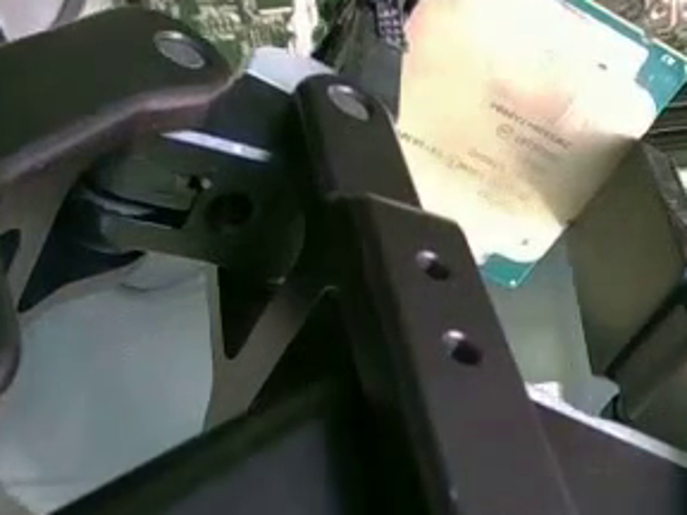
Q1. What's the camera's distance to the spot at pixel <196, 242>?
A1. The camera is 0.112 m from the spot at pixel <196, 242>.

Q2. Where along the depth axis is the spot at pixel <413, 17>, counting from the camera?
A2. Close to 0.143 m.

Q3. Which object, the spot at pixel <215, 84> or the spot at pixel <461, 361>, has more distance to the camera?
A3. I'd go with the spot at pixel <215, 84>.

Q4. From where this photo was taken, how far away is the spot at pixel <623, 435>?
A4. It's 0.094 m away.

